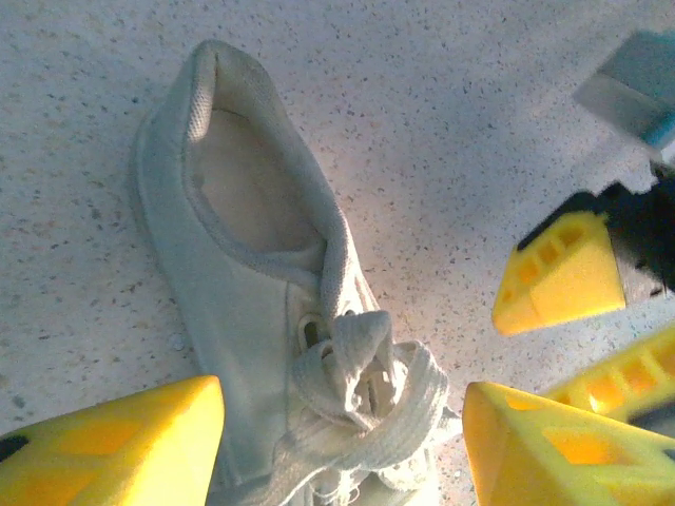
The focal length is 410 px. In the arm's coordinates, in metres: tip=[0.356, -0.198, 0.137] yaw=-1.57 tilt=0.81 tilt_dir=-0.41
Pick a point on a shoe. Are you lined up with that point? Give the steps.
Shoe: at (339, 415)
Going straight down, the gripper lands at: (283, 387)
Gap right in the picture ≈ 0.015 m
Gap up in the picture ≈ -0.008 m
Picture right, in the arm's axes = (cos(yaw), sin(yaw)) = (cos(-1.57), sin(-1.57)) = (0.001, -1.000)
Picture up, in the arm's axes = (-sin(yaw), cos(yaw)) = (1.000, 0.001)
Move = gap right × picture right + gap up × picture up = 0.015 × (0.001, -1.000) + (-0.008) × (1.000, 0.001) = (-0.008, -0.015) m
Target = tip + move = (0.356, -0.198) + (-0.008, -0.015) = (0.348, -0.213) m
Length of the move = √((-0.008)² + (-0.015)²) = 0.017 m
Lined up (within 0.02 m)? 0.017 < 0.02, so yes
